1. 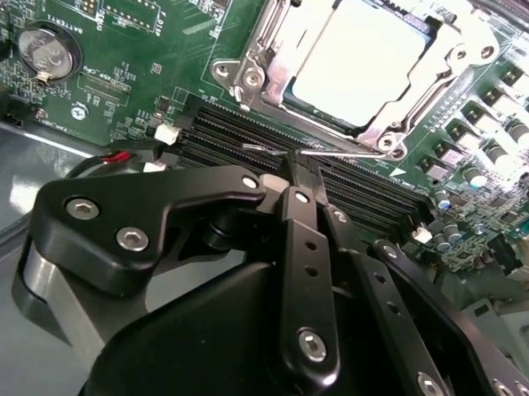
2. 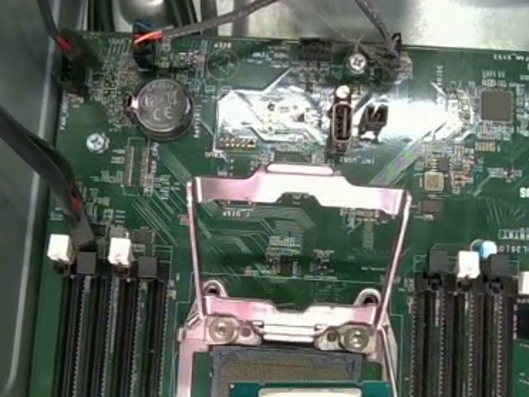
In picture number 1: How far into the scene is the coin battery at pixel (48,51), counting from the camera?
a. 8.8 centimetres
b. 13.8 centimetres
b
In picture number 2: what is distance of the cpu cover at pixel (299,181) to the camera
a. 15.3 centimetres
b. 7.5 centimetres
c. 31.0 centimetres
a
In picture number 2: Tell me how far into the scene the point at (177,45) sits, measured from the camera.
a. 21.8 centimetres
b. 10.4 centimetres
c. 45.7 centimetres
a
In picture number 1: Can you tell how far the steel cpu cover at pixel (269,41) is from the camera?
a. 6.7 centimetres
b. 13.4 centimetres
b
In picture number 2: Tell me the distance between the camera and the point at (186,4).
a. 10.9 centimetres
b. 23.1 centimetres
b
